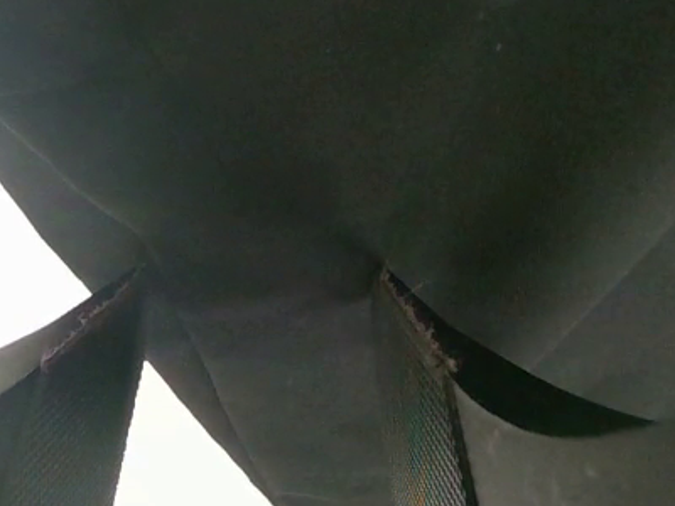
[INFO] point <135, 161> z distance from camera (cm): 11.8
[INFO] closer to viewer point <557, 328> vs point <44, 127>: point <44, 127>
[INFO] excess range of point <377, 209> relative to point <43, 26> (cm): 3.4
